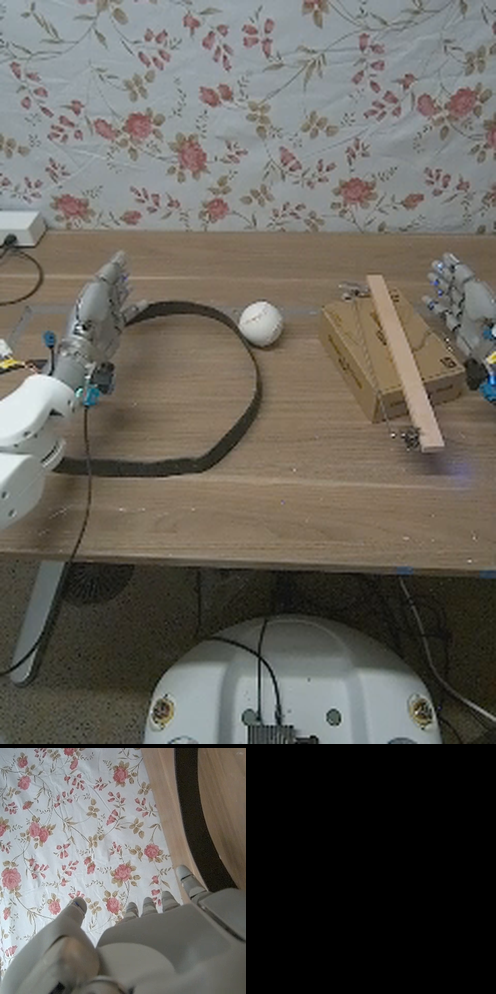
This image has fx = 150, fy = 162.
Give the depth of the surface at [160, 782] relative to the camera.
a) 415 millimetres
b) 1525 millimetres
c) 217 millimetres
d) 796 millimetres
a)
Work out how far the surface at [38, 784] is from the camera's viewpoint.
a) 618 millimetres
b) 407 millimetres
c) 268 millimetres
d) 176 millimetres
a)
Work out which of the surface at [236, 874] and the surface at [126, 883] is closer to the camera.
a) the surface at [236, 874]
b) the surface at [126, 883]
a)
Say which is nearer to the lens: the surface at [134, 771] or the belt at [195, 824].
a) the belt at [195, 824]
b) the surface at [134, 771]
a)
